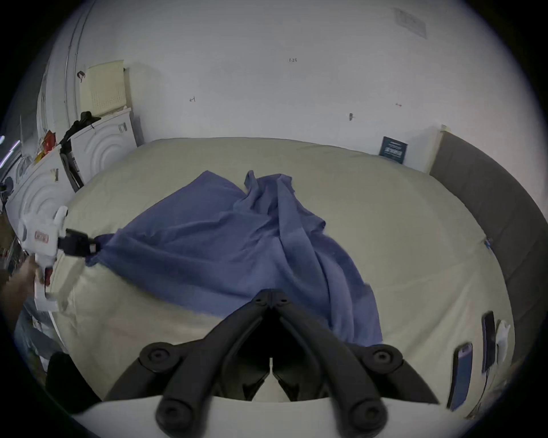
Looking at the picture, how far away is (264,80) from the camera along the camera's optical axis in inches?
26.38

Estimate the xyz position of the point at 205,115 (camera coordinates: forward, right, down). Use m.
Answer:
(0.849, -0.443, -0.675)

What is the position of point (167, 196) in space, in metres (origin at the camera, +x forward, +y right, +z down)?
(0.366, -0.279, -0.059)

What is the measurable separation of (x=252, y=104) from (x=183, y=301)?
97.1cm

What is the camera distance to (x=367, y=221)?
0.326 m

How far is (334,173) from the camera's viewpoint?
1.645ft

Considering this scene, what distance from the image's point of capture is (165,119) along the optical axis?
0.890 meters

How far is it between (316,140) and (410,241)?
0.758 metres

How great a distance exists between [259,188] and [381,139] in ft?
2.795

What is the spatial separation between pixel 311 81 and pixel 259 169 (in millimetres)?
626

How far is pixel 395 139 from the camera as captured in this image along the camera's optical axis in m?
0.702

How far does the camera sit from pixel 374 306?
186mm

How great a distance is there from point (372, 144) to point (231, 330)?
1.047 meters

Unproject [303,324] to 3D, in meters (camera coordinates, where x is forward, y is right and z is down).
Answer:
(0.066, 0.014, 0.050)

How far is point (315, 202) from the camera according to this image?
375mm

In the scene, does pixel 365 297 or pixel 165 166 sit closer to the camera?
pixel 365 297

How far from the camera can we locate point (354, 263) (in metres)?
0.250

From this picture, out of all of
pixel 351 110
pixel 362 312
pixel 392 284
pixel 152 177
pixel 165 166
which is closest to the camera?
pixel 362 312

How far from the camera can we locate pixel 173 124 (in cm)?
91.1

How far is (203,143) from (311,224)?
794 mm

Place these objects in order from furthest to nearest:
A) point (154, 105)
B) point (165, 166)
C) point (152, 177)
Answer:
point (154, 105) > point (165, 166) > point (152, 177)

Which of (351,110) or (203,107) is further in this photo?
(203,107)

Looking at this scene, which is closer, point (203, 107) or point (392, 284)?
point (392, 284)
